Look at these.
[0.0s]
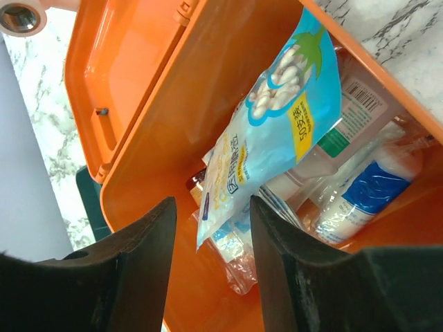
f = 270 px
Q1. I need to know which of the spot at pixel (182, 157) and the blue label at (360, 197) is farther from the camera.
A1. the spot at pixel (182, 157)

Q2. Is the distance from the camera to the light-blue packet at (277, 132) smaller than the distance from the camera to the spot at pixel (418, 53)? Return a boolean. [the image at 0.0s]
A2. true

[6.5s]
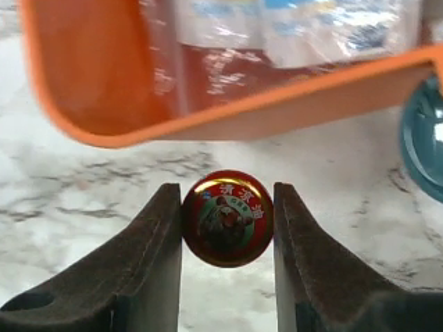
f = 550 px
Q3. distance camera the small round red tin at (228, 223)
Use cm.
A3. 14.7 cm

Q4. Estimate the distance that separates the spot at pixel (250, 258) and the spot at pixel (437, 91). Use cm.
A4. 6.5 cm

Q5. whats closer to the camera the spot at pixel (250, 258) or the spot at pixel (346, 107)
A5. the spot at pixel (250, 258)

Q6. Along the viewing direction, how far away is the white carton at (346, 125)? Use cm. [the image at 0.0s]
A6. 16.4 cm

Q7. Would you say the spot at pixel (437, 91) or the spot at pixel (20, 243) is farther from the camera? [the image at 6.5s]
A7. the spot at pixel (20, 243)

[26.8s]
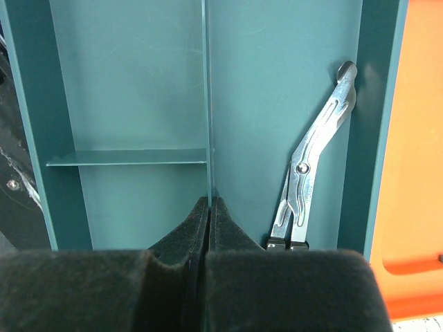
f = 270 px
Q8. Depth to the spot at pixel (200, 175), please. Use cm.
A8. 15.0 cm

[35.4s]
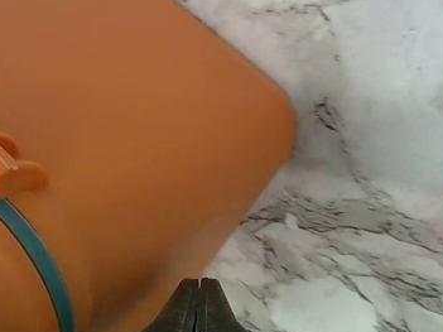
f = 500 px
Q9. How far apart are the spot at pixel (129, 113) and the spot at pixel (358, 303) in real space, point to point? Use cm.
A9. 13.2 cm

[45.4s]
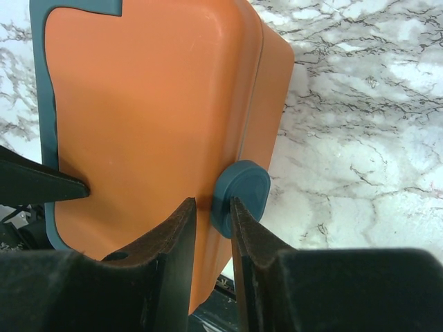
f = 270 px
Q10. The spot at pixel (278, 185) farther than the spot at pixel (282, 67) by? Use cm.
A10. 9.3 cm

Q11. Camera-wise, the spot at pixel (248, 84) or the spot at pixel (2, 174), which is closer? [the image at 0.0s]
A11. the spot at pixel (248, 84)

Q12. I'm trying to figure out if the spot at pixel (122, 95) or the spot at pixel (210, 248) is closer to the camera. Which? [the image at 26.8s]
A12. the spot at pixel (210, 248)

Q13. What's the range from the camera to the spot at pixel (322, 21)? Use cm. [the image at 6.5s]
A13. 19.0 cm

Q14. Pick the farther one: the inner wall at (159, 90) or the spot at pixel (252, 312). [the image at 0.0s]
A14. the spot at pixel (252, 312)

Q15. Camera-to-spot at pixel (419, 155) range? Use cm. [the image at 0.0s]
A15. 16.5 cm

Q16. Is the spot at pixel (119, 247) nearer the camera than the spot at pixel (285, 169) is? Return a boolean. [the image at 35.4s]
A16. true

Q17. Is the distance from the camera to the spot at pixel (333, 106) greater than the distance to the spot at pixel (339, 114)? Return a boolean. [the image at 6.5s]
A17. false

